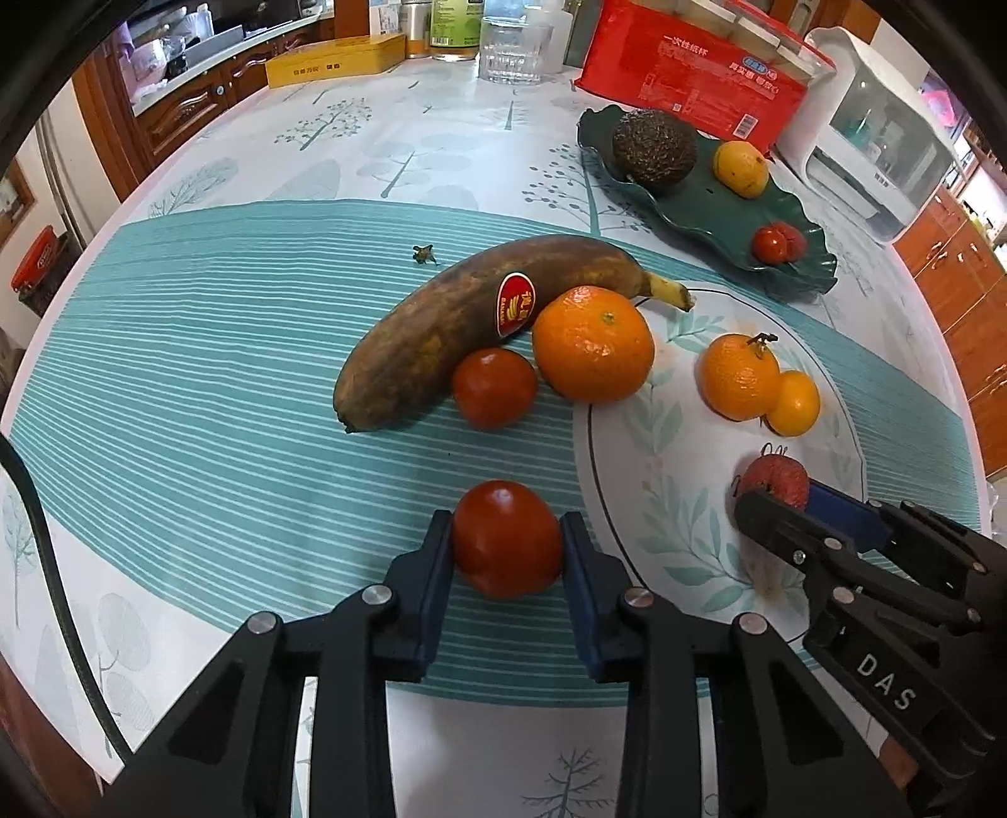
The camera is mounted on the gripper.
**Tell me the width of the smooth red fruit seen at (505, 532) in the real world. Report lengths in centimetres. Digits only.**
3.1

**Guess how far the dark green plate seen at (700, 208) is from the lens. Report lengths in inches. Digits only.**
8.9

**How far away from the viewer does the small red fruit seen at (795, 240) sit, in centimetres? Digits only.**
20.1

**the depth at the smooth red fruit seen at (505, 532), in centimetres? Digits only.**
10.1

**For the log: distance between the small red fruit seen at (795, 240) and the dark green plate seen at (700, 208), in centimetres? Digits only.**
7.9

